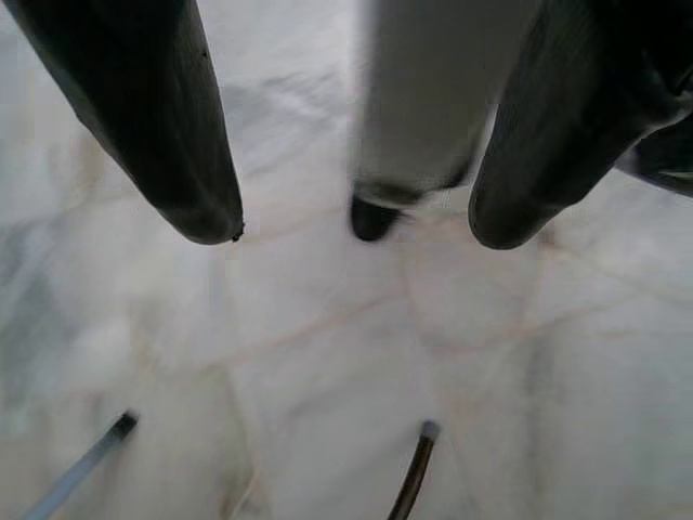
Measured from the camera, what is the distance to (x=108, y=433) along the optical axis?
599 mm

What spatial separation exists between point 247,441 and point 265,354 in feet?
0.407

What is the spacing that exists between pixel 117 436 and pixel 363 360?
1.188ft

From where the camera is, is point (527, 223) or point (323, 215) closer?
point (527, 223)

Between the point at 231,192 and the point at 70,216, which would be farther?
the point at 70,216

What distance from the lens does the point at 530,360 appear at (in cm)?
59.4

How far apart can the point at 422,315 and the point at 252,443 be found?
298 millimetres

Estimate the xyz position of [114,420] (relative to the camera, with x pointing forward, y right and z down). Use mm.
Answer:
(608, -334, 217)

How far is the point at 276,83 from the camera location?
0.606 meters

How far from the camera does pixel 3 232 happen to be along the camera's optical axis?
0.632m

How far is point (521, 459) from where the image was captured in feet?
1.929

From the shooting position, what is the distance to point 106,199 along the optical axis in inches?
24.63

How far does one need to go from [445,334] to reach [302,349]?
0.200 meters

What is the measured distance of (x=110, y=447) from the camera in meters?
0.601

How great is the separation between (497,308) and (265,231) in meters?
0.342

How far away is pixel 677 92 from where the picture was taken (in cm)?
7.1

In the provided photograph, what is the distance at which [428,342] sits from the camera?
23.56 inches

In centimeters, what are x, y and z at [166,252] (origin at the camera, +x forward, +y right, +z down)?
(61.6, -26.1, -2.3)

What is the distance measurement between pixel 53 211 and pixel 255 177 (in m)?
0.310

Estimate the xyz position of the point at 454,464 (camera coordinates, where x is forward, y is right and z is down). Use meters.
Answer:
(0.589, 0.146, 0.269)

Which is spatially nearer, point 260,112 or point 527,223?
point 527,223
